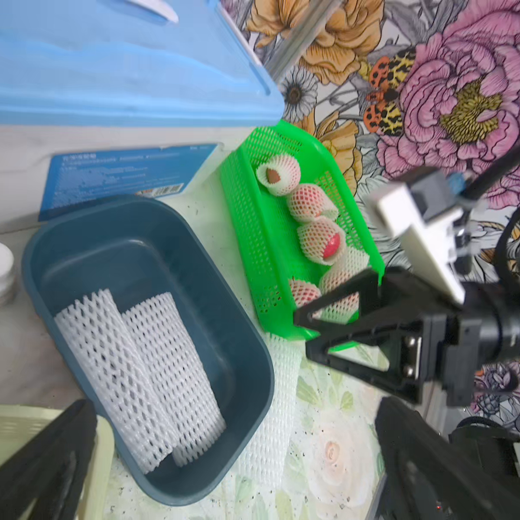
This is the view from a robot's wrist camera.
Input: Up or down in the image: which way must the green basket at x=276, y=262 move to reach the blue rectangular label?
Output: Up
Input: How should the gripper move sideways to line up with the blue rectangular label: to the left or to the right?
Output: Left
Input: which way does the blue rectangular label need to move to get to the green basket at x=276, y=262? left or right?
Output: Right
Input: Pretend the robot grabs the green basket at x=276, y=262 and brings it to the blue tub at x=125, y=246. Does the gripper carry it left or right in the frame?
Output: Left
